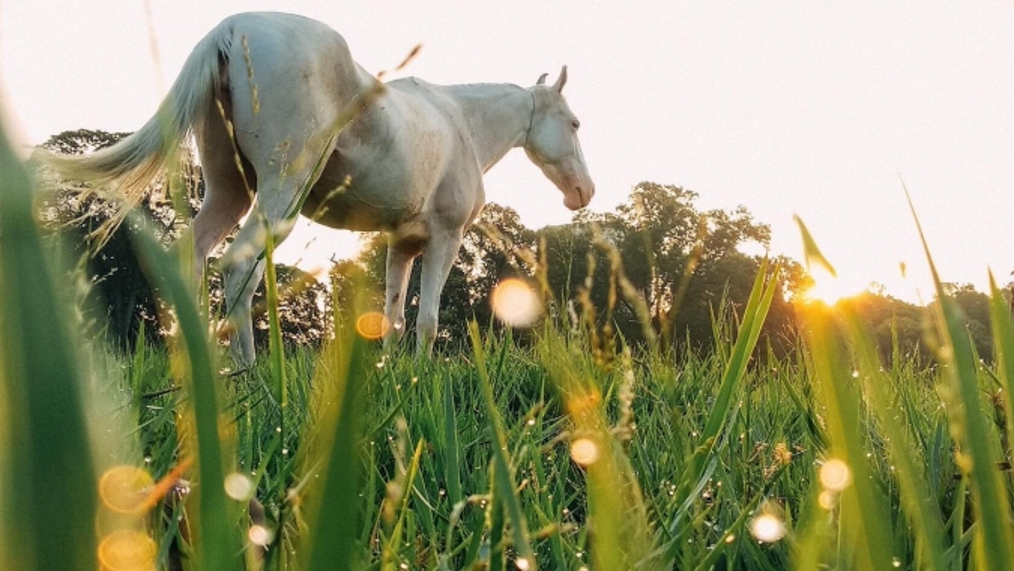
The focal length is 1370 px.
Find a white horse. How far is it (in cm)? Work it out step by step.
Pixel: (373, 158)
Opposite edges: (39, 154), (589, 176)
Span in pixels = √((589 - 39)² + (176 - 154)²) = 550 px
Real span ≈ 195.0 cm
Distance = focal length × real span / span in pixels = 1370 × 195.0 / 550 = 485.7 cm
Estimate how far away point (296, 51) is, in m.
4.584
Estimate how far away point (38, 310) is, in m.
1.581
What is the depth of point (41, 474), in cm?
158.3
